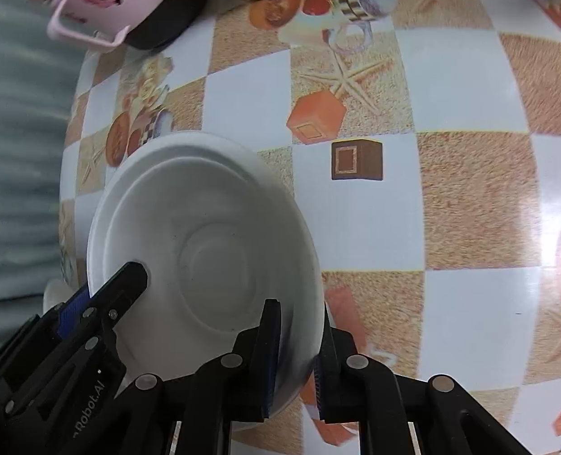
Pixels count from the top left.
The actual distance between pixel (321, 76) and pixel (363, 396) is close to 14.7 cm.
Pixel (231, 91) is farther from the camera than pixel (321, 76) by 2.5 cm.
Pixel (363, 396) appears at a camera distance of 6.2 cm.
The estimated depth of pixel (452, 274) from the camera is 10.8 cm.
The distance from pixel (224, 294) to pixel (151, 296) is 4.6 cm.
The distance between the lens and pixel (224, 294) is 14.8 cm.
